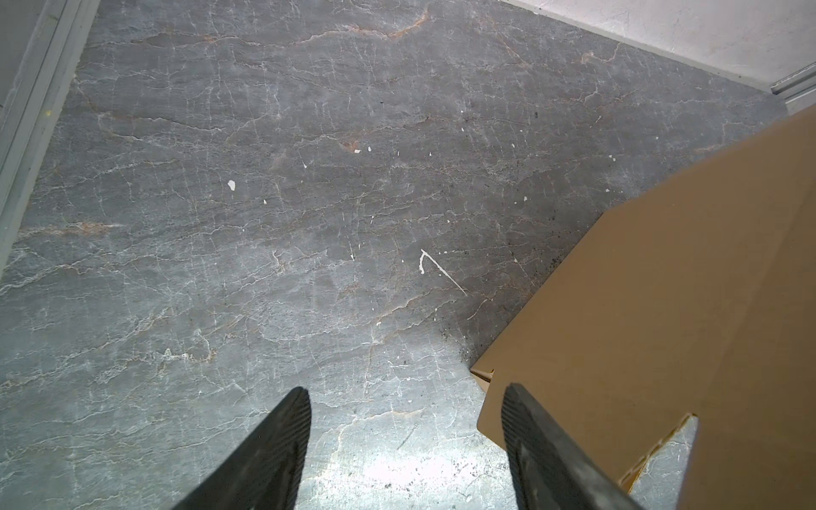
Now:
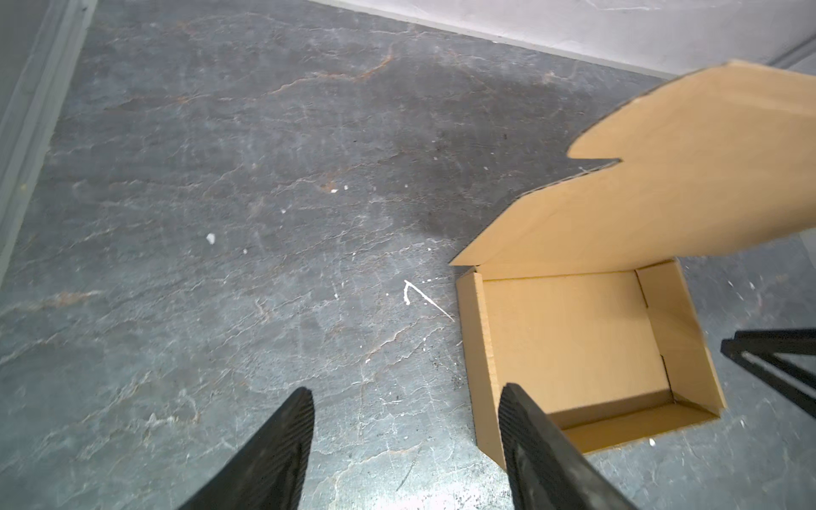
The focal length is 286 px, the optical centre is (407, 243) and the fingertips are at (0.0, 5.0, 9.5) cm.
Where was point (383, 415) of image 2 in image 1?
[390, 377]
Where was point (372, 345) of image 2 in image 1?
[383, 309]
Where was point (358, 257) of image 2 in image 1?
[376, 220]
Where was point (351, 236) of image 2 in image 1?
[371, 198]
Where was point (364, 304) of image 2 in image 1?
[379, 268]
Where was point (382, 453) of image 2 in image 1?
[386, 413]
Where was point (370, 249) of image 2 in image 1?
[389, 214]
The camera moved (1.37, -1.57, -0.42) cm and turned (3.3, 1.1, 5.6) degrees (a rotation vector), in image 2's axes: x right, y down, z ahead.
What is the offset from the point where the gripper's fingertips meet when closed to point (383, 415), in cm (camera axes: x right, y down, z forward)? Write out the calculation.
Same point in image 1: (390, 377)
Lens distortion: small, but non-square pixels can throw off triangulation
Estimated depth ≈ 27.7 cm
Right of the camera ≈ -2.3 cm
Down from the camera ≈ 15.6 cm
From the fingertips = (right, down, depth) - fingertips = (-2.3, 15.6, 27.7) - (0.0, 5.0, 9.5) = (-2.3, 10.6, 18.2) cm
Between the fingers? no
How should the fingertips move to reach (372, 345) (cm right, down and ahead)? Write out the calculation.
Same point in image 1: (383, 309)
Lens distortion: small, but non-square pixels can throw off triangulation
Estimated depth ≈ 29.3 cm
Right of the camera ≈ -3.6 cm
Down from the camera ≈ 9.7 cm
From the fingertips = (right, down, depth) - fingertips = (-3.6, 9.7, 29.3) - (0.0, 5.0, 9.5) = (-3.6, 4.7, 19.8) cm
Between the fingers? no
